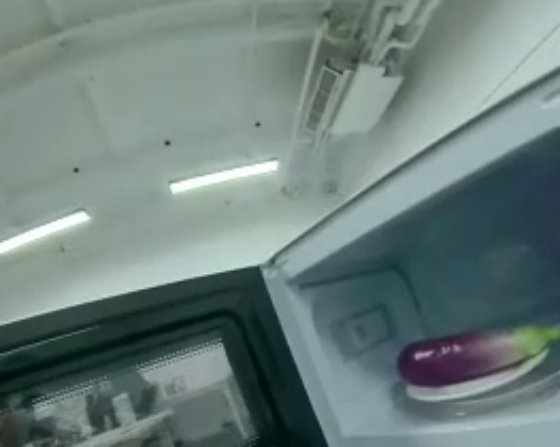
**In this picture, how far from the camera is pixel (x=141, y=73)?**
Approx. 285 centimetres.

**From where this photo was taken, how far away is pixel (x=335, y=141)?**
Approx. 427 centimetres.

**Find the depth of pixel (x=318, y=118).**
Approx. 340 centimetres.

